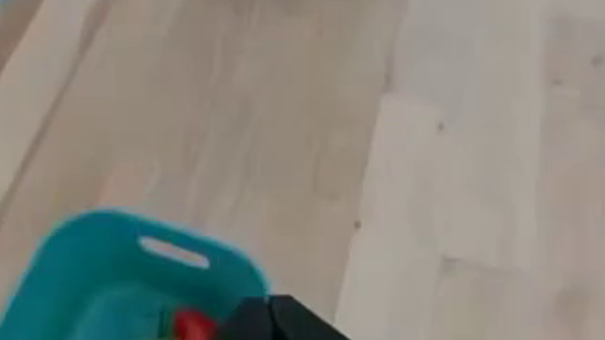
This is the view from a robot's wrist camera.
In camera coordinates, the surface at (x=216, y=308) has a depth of 0.279 meters.
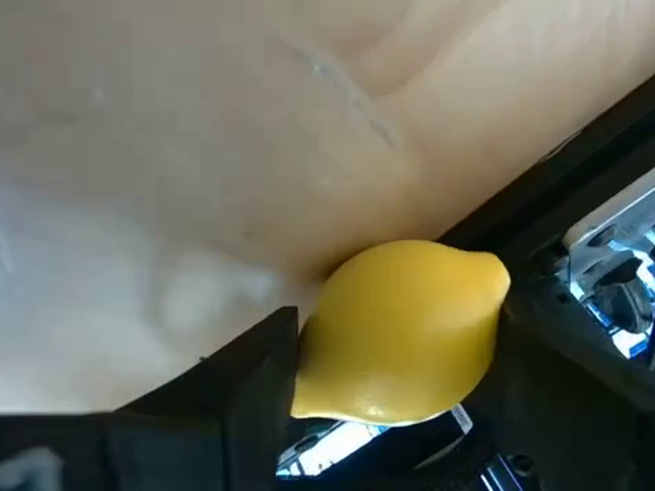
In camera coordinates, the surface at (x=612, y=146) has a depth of 0.118 meters.
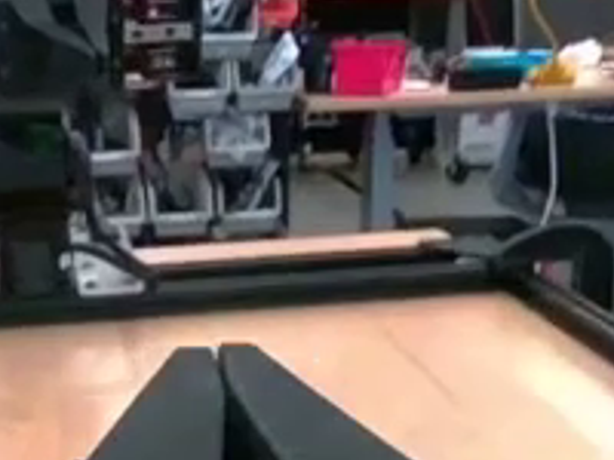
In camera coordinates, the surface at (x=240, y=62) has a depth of 2.318 meters.
